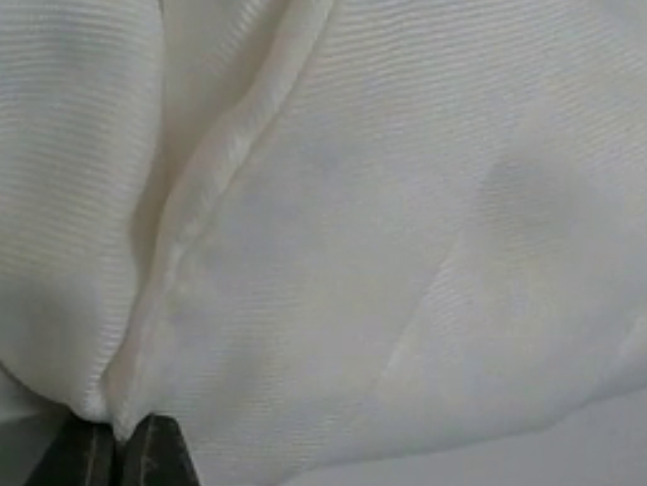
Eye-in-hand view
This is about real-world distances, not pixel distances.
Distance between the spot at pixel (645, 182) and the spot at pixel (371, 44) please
approx. 0.081 m
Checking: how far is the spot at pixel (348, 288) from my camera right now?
approx. 0.159 m
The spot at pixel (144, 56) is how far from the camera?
approx. 0.128 m
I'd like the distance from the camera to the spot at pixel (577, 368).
approx. 0.212 m
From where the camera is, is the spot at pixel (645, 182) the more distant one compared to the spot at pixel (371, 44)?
yep
